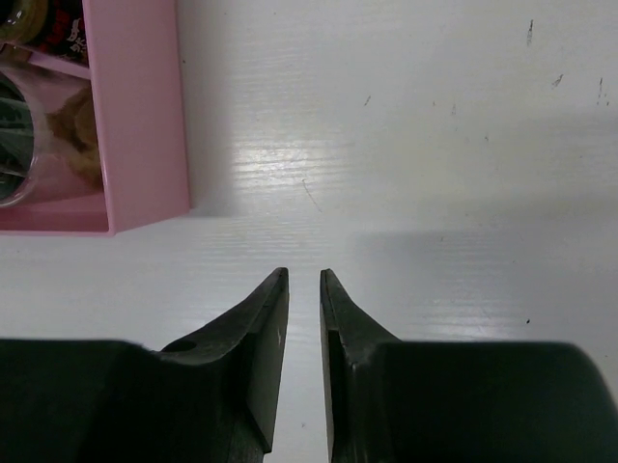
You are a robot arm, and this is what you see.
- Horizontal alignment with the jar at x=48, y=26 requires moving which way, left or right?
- Left.
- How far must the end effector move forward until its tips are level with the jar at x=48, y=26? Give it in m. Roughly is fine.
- 0.10 m.
